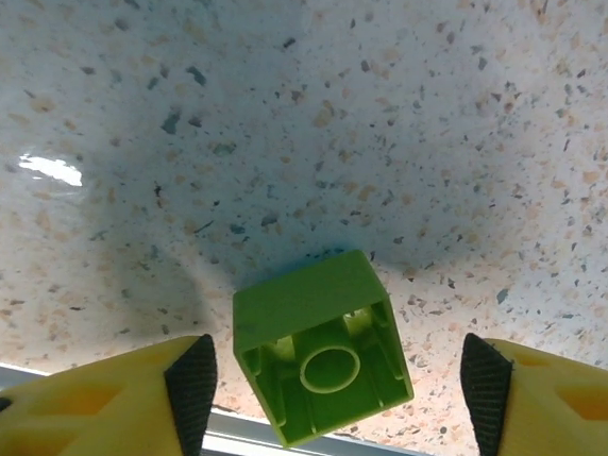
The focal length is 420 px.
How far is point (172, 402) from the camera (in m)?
0.071
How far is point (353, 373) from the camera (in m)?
0.089
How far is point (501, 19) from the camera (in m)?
0.089
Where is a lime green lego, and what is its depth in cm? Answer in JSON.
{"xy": [318, 350], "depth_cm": 8.4}
